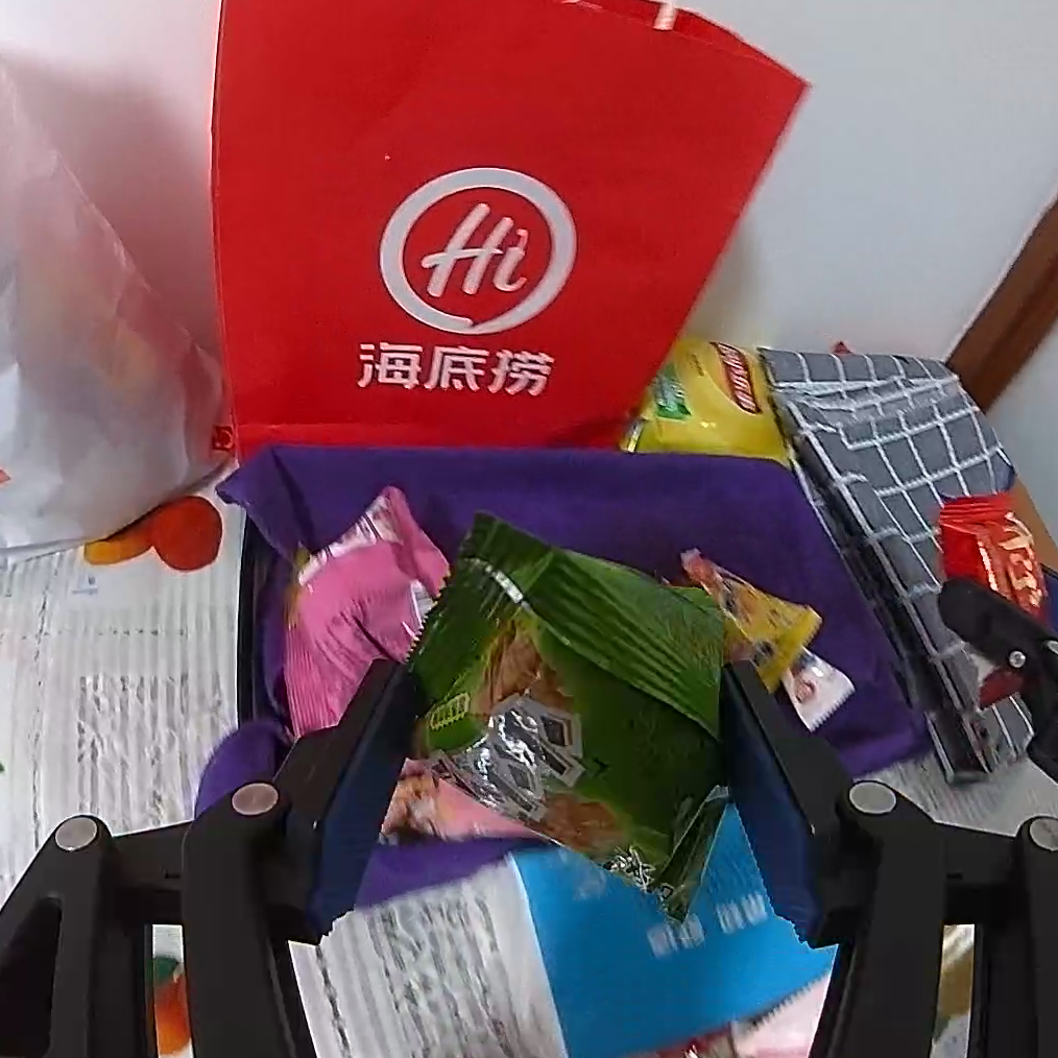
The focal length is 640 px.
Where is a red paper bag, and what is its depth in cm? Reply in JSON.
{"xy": [467, 203], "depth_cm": 23.8}
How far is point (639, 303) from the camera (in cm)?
30.0
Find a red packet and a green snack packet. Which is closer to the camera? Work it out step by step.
Red packet: pixel (990, 561), depth ≈ 17.5 cm
Green snack packet: pixel (573, 693), depth ≈ 9.5 cm
Compare the depths: 9.5 < 17.5
Answer: green snack packet
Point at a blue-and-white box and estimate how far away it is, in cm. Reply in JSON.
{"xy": [634, 943], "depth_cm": 18.4}
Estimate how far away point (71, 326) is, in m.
0.20
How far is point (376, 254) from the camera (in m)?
0.25
